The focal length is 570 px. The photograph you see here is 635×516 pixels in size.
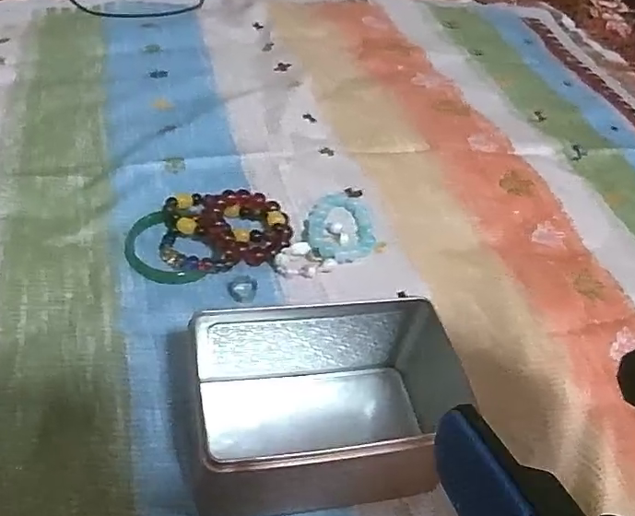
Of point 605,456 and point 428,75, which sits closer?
point 605,456

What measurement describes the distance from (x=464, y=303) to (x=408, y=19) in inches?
21.92

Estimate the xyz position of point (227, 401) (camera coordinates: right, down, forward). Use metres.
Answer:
(-0.052, 0.086, 0.328)

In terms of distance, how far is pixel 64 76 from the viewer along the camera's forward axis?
1.819ft

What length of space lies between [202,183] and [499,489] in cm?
41.1

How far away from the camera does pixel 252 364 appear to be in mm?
331

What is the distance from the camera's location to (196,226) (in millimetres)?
429

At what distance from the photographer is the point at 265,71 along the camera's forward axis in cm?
61.8

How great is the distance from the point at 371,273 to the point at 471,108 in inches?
12.92

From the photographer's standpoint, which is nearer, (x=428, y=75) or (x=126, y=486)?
(x=126, y=486)

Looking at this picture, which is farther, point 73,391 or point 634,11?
point 634,11

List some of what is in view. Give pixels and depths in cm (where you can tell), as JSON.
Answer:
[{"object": "open metal tin", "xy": [310, 406], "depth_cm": 33.6}, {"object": "pale blue bracelet", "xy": [342, 227]}, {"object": "small ring", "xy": [242, 289]}, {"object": "striped cloth", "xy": [30, 219], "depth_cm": 40.2}, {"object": "green bangle", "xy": [150, 252]}]

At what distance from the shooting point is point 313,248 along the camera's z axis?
1.413 feet

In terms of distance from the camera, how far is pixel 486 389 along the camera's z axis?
36.7 centimetres

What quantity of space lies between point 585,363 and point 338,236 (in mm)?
222

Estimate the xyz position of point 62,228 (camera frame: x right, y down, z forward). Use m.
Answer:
(-0.194, -0.023, 0.402)

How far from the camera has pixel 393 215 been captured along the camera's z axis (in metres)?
0.478

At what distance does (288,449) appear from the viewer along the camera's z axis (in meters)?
0.315
